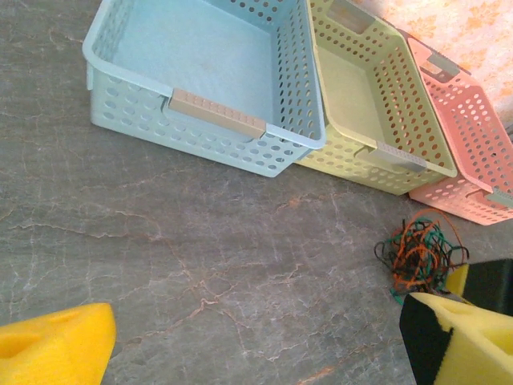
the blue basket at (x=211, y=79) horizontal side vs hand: Left.
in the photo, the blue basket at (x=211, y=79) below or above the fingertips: Above.
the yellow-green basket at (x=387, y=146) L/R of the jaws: Right.
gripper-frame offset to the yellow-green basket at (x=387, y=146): 140 millimeters right, then 30 millimeters down, then 258 millimeters forward.
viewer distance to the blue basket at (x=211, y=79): 377 millimeters.
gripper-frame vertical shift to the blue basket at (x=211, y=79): 30 millimeters up.
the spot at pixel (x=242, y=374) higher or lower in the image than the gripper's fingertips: Lower.
